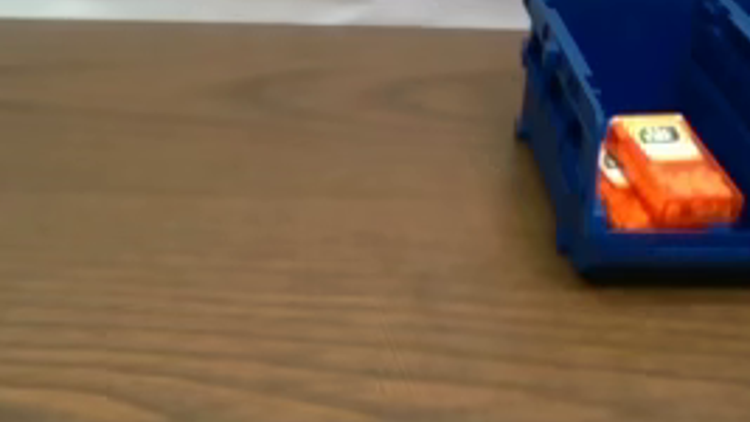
Input: What is the length of the orange candy at (692, 198) at its widest or tallest, whichever is longer?
Output: About 2.4 inches.
Input: Can you tell how far the orange candy at (692, 198) is from the camera?
Output: About 14.7 inches.
